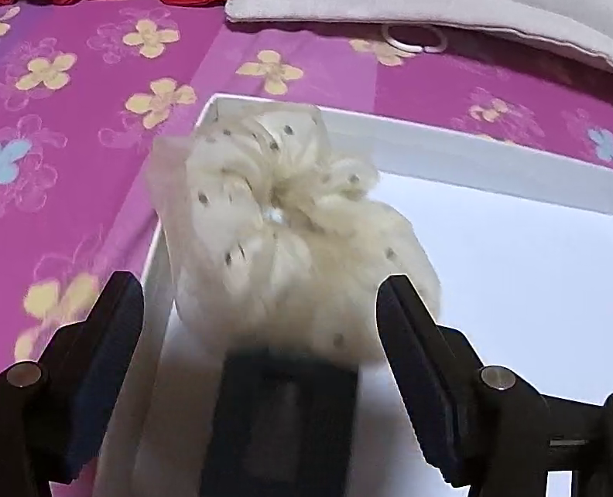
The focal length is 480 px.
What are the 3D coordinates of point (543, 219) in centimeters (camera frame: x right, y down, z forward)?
(13.9, -1.2, 25.5)

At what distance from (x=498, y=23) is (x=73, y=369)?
320mm

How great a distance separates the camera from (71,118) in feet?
0.77

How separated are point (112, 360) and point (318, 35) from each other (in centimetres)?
27.5

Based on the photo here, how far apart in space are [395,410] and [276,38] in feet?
0.77

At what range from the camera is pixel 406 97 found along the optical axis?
28.9 cm

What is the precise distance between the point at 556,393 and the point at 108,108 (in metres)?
0.28

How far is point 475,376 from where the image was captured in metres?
0.08

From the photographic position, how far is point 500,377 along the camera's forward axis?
0.08 metres

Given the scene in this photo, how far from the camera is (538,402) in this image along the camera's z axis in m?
0.08

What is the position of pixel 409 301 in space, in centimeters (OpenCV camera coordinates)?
(2.4, 1.3, 10.8)

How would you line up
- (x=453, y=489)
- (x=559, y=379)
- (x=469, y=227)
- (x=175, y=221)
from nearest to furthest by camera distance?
(x=175, y=221), (x=453, y=489), (x=559, y=379), (x=469, y=227)

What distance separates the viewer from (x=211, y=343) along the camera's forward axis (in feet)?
0.52

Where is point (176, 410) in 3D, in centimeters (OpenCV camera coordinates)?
(-4.8, 6.4, 17.4)

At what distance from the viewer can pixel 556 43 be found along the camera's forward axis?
11.33 inches

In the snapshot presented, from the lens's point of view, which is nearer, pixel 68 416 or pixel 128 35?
pixel 68 416

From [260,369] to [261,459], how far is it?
0.103 feet

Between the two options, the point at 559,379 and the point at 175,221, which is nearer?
the point at 175,221

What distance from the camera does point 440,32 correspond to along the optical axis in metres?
0.33

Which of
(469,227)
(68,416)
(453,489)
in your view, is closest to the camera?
(68,416)

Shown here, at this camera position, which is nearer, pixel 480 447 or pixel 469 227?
pixel 480 447

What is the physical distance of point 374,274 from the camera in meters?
0.17

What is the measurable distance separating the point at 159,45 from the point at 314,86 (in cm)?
10.4
